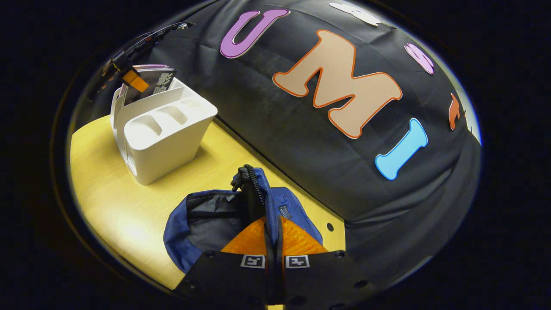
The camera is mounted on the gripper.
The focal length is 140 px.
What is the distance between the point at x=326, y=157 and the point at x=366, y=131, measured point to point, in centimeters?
18.9 cm
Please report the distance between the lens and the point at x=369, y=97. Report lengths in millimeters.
315 mm
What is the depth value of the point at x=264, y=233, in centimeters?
9.8 cm
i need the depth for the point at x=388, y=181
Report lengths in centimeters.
44.9 cm
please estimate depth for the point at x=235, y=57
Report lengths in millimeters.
353 mm
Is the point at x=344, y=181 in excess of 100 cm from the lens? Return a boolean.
False
